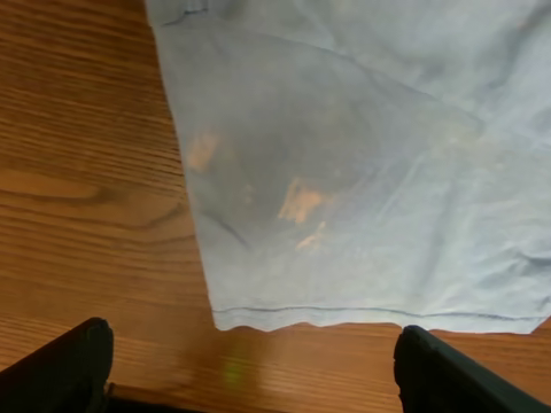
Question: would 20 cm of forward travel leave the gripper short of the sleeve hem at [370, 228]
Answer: no

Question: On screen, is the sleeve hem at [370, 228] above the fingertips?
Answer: yes

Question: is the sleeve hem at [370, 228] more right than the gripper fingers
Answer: yes

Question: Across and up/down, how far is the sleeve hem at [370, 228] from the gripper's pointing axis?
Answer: 5.8 cm to the right, 2.0 cm down

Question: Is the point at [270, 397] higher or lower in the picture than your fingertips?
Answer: lower

